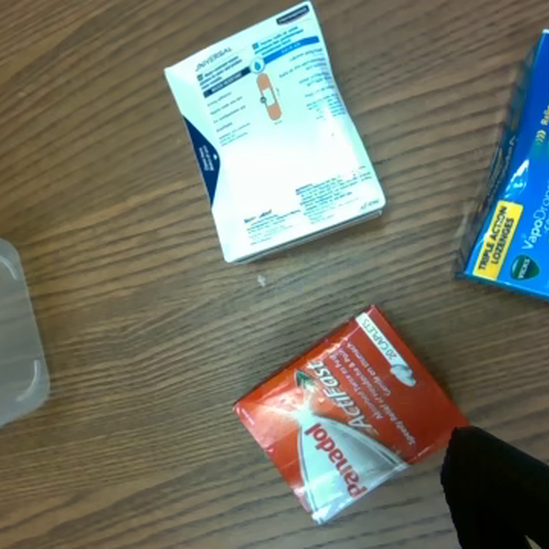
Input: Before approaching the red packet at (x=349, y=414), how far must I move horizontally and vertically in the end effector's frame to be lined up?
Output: Right by 2.7 inches, then down by 3.4 inches.
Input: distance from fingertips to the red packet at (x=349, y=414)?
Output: 6.2 inches.
